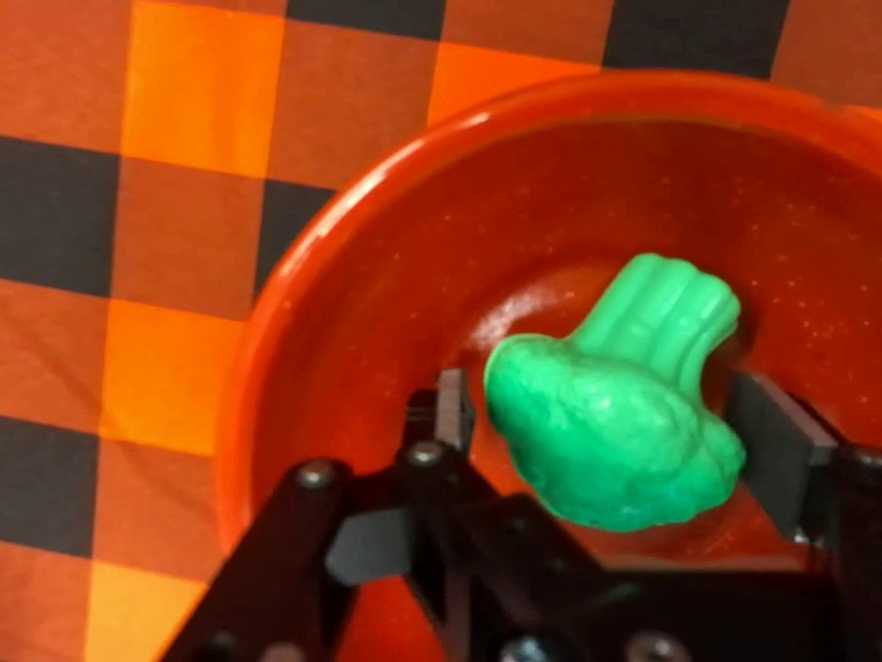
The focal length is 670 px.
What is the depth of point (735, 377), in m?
0.167
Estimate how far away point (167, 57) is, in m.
0.176
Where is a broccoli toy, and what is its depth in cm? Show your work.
Pixel: (618, 405)
Edge pixels: (585, 318), (706, 511)
Size in the image = √((706 − 585)² + (511 − 318)²) = 228 px
True size ≈ 4.7 cm
Depth = focal length × true size / size in the image = 670 × 4.7 / 228 = 13.8 cm
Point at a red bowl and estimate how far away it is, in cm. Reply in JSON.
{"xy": [324, 225], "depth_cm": 12.4}
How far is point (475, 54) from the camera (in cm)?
16.8
